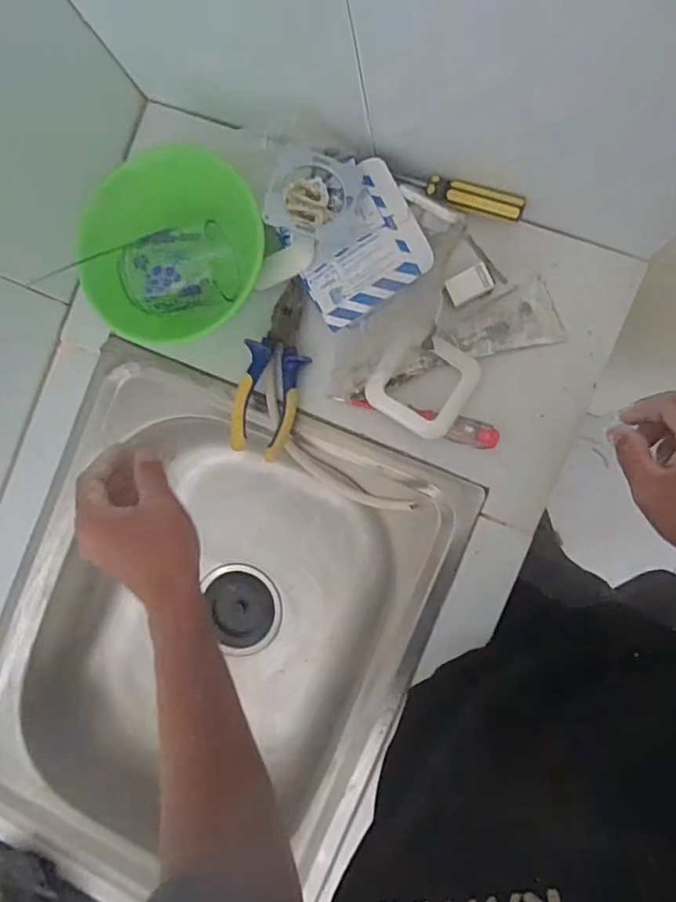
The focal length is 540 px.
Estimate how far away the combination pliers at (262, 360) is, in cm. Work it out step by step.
Opposite edges: (302, 282), (265, 458)
Actual size across the view ~ 16.4 cm
Size in the image = sqrt((302 - 265)**2 + (458 - 282)**2) = 180 px
Distance = focal length * actual size / size in the image = 540 * 16.4 / 180 = 49.2 cm
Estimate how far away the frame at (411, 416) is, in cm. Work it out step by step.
Opposite edges: (381, 358), (463, 408)
Actual size across the view ~ 8.3 cm
Size in the image = sqrt((463 - 381)**2 + (408 - 358)**2) = 96 px
Distance = focal length * actual size / size in the image = 540 * 8.3 / 96 = 46.7 cm
